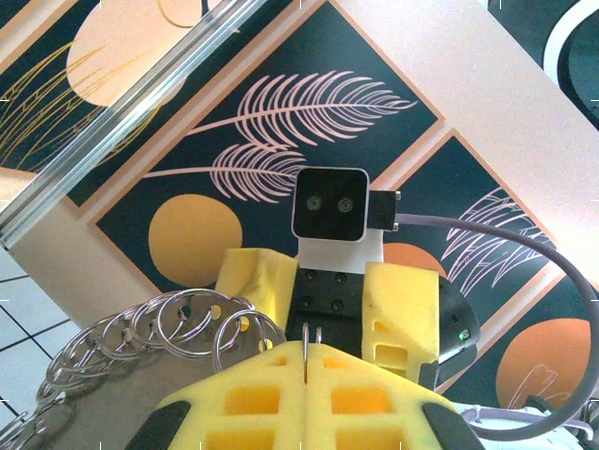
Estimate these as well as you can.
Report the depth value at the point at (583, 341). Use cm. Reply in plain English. The camera sees the point at (583, 341) at a depth of 71.7 cm.
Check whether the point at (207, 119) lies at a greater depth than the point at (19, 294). Yes.
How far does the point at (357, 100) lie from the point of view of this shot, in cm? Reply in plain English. The point at (357, 100) lies at roughly 69.7 cm from the camera.
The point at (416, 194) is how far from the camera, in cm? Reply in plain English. From the viewpoint of this photo, the point at (416, 194) is 70.5 cm away.
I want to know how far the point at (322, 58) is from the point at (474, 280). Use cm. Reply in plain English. The point at (322, 58) and the point at (474, 280) are 51.3 cm apart.
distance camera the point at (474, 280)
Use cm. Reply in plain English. Relative to the camera, the point at (474, 280) sits at a depth of 71.2 cm.
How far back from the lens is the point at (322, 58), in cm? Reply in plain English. The point at (322, 58) has a depth from the camera of 69.3 cm.
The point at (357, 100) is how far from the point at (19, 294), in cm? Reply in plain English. The point at (357, 100) lies at a distance from the point at (19, 294) of about 65.4 cm.
